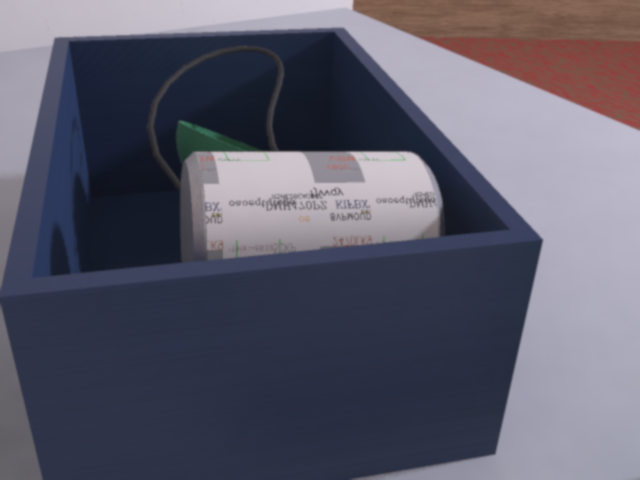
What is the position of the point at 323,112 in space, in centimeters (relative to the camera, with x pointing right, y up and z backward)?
(0.3, 9.6, -55.8)

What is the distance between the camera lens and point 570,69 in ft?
11.039

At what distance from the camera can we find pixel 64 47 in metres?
0.476

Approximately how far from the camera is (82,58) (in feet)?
1.627

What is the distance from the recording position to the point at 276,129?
0.556 meters

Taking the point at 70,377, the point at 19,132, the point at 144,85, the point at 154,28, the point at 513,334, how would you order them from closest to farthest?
the point at 70,377, the point at 513,334, the point at 144,85, the point at 19,132, the point at 154,28

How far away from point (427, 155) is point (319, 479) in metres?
0.166

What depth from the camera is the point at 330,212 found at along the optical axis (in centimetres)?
31.0

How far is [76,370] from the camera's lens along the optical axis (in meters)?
0.269

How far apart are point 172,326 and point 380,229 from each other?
0.323 ft

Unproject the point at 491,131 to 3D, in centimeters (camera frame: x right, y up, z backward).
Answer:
(16.0, 10.1, -68.9)

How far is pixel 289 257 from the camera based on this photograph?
0.273 m

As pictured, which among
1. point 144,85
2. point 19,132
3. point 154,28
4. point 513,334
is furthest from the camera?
point 154,28

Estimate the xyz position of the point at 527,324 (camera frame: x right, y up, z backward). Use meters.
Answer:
(0.123, -0.050, -0.440)

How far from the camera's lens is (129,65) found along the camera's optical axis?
1.659 ft

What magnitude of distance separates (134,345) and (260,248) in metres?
0.064

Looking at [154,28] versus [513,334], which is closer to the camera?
[513,334]

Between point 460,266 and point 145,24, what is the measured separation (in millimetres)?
738

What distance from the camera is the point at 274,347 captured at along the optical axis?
28.6 centimetres

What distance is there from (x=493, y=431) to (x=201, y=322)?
0.507ft

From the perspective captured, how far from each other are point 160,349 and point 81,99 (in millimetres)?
293

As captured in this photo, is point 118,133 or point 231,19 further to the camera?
point 231,19

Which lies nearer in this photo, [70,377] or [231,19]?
[70,377]
